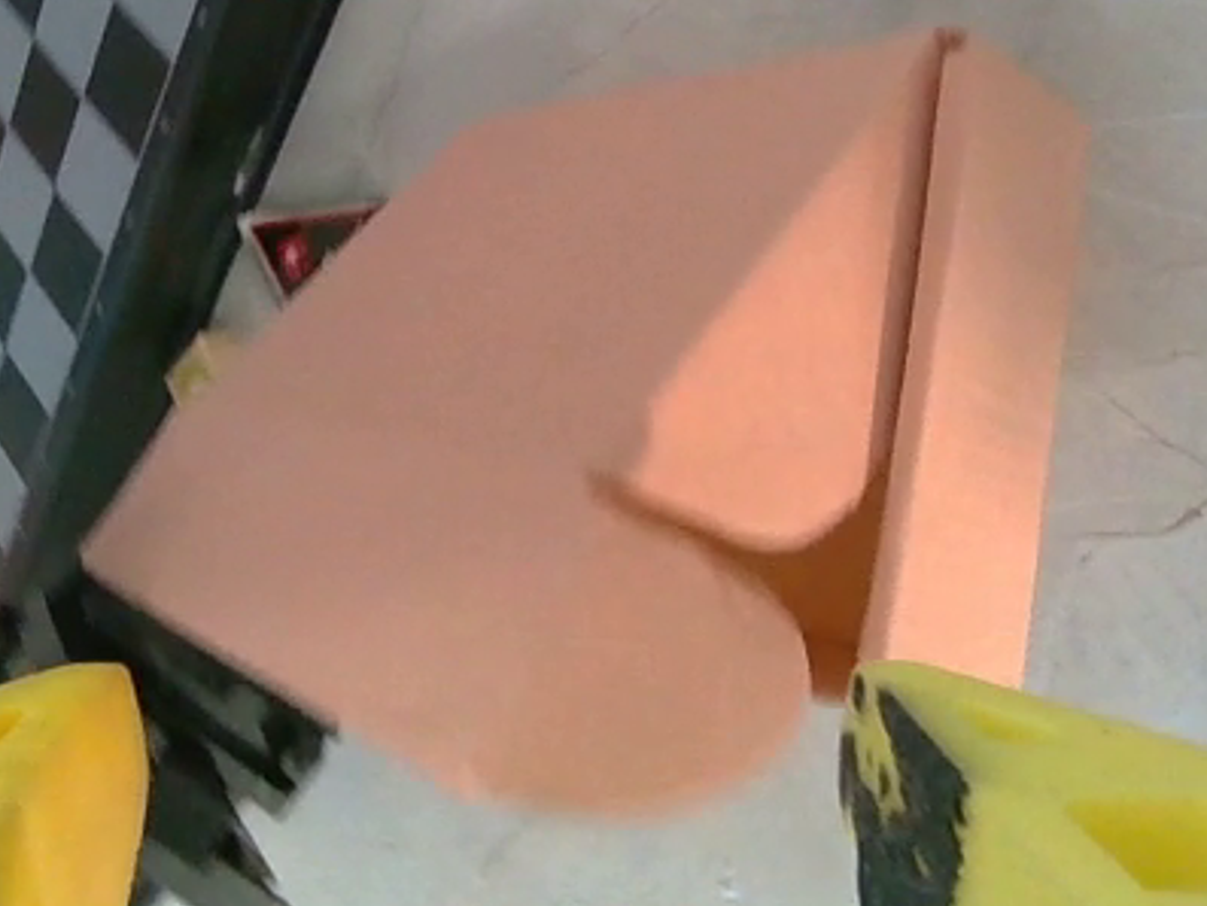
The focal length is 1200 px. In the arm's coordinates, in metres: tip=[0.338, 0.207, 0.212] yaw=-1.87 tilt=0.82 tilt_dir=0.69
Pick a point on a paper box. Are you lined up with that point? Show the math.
Paper box: at (655, 421)
Spot straight below the gripper: (1060, 445)
Gap right in the picture ≈ -0.024 m
Gap up in the picture ≈ 0.014 m
Picture right, in the arm's axes = (cos(yaw), sin(yaw)) = (cos(-1.87), sin(-1.87)) = (-0.295, -0.956)
Picture up, in the arm's axes = (-sin(yaw), cos(yaw)) = (0.956, -0.295)
Move = gap right × picture right + gap up × picture up = -0.024 × (-0.295, -0.956) + 0.014 × (0.956, -0.295) = (0.020, 0.019) m
Target = tip + move = (0.338, 0.207) + (0.020, 0.019) = (0.358, 0.226) m
Length of the move = √(0.020² + 0.019²) = 0.028 m
Lined up (within 0.02 m)? 0.028 ≥ 0.02, so no
